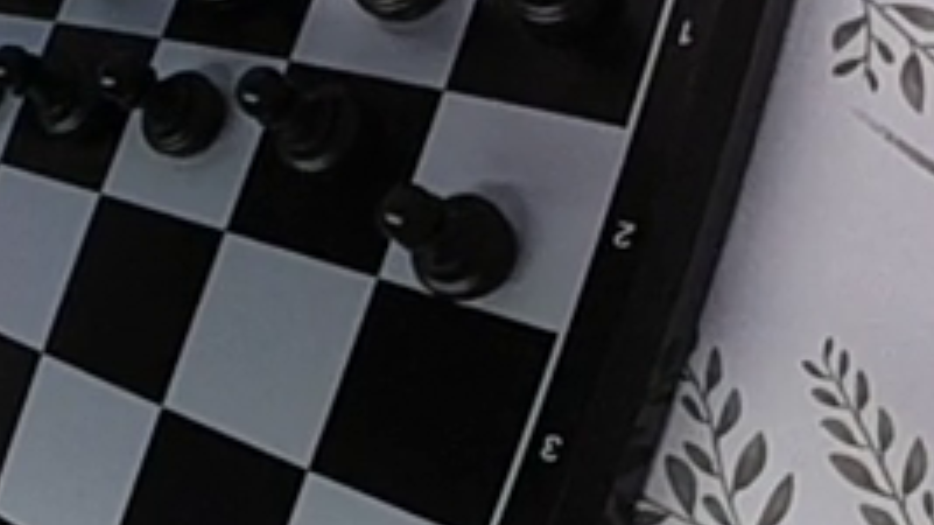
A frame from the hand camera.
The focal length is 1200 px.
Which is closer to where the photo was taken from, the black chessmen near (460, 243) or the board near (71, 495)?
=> The black chessmen is closer to the camera.
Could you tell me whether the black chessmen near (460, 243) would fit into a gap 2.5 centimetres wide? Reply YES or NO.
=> YES
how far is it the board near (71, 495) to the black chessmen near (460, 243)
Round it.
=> Somewhere around 9 centimetres.
